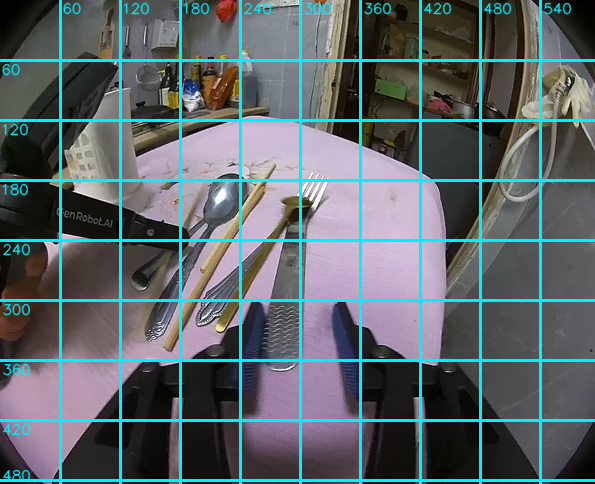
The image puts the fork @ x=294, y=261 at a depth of 159 millimetres.
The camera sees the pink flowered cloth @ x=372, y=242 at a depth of 186 millimetres.
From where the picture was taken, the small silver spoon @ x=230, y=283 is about 147 millimetres away.
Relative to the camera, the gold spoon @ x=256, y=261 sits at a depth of 164 millimetres.
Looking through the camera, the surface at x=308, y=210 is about 209 millimetres away.
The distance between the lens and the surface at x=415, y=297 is 144 millimetres.
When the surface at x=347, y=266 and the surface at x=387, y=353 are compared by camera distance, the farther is the surface at x=347, y=266.
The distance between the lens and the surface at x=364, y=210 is 224 millimetres.
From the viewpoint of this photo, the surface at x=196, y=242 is 178 millimetres away.
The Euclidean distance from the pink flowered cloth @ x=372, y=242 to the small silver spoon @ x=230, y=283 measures 118 millimetres.
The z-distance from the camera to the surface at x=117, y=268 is 144 millimetres.
